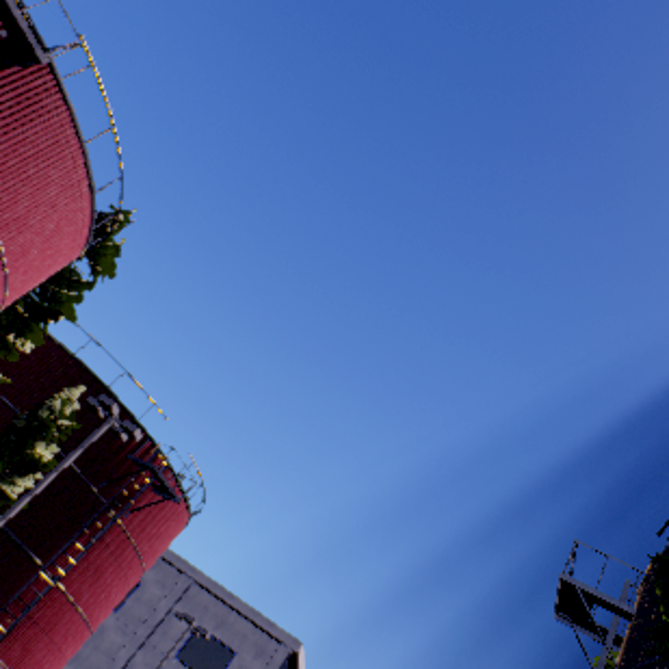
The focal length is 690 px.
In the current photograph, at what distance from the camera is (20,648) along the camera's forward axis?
33.2 meters

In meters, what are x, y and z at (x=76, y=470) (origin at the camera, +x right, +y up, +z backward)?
(-10.40, -5.21, -33.41)

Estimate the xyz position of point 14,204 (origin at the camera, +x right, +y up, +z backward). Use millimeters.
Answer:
(-8441, 3836, -20409)

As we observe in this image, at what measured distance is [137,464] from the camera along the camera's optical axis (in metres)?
35.0

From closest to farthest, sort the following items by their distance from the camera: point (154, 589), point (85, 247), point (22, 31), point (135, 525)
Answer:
point (22, 31) → point (85, 247) → point (135, 525) → point (154, 589)

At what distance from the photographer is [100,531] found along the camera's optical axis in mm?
34207

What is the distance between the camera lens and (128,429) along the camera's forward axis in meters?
27.8

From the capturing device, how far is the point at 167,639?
205 feet

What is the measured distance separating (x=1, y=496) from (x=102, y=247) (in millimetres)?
10051

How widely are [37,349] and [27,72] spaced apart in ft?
56.5

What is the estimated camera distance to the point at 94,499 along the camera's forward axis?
3405 centimetres

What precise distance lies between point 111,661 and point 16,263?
47.8 metres

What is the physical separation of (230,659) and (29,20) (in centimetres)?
5403

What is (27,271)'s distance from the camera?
2326 cm

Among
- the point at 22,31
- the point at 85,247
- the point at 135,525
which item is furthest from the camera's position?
the point at 135,525

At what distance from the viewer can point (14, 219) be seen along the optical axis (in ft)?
68.1

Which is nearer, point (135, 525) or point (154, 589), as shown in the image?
point (135, 525)

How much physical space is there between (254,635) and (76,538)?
3243 centimetres

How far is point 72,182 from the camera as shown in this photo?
852 inches

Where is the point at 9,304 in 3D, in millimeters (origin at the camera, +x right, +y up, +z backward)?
(-10664, 1463, -26182)

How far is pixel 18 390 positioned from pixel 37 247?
1215 cm
